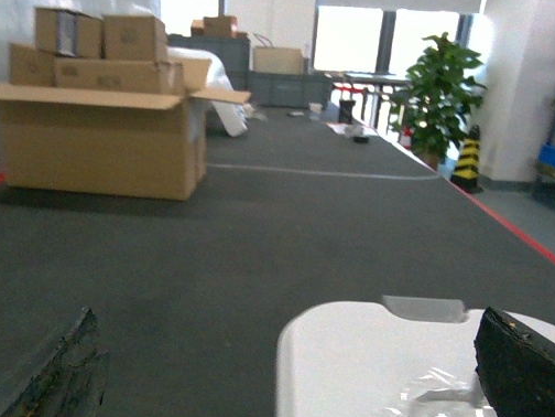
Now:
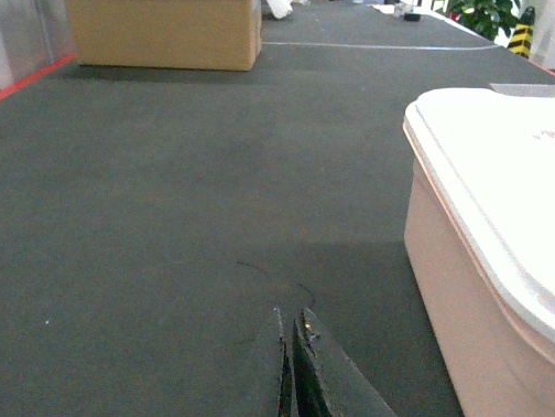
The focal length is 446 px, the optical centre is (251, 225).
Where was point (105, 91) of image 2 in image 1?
[23, 222]
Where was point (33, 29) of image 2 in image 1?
out of view
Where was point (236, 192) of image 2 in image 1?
[120, 379]
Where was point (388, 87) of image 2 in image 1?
[323, 226]
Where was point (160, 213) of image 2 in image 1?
hidden
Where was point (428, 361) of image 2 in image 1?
out of view
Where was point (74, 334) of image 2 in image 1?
out of view
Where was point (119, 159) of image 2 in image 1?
[2, 323]
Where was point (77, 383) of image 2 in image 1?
out of view
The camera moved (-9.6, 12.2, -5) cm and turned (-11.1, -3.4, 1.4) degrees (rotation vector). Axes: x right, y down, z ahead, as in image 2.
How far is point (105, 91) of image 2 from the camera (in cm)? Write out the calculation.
In image 1: (23, 222)
Lens distortion: small
With the camera's turn undone = (23, 222) rotated by (11.1, 3.4, -1.4) degrees = (51, 141)
Disparity in x = 51 - 105 = -54 px
Pixels from centre = 51 - 251 = -200 px
Depth = (focal length × move right - pixels from centre × move ahead) / disparity = (446 × (-9.6) - (-200) × (-5)) / (-54) = (-4281.6 - 1000) / (-54) = -5281.6 / (-54) = 97.8 cm
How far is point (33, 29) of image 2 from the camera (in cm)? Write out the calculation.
In image 1: out of view, so can't triangulate
Estimated depth ≈ 112.0 cm
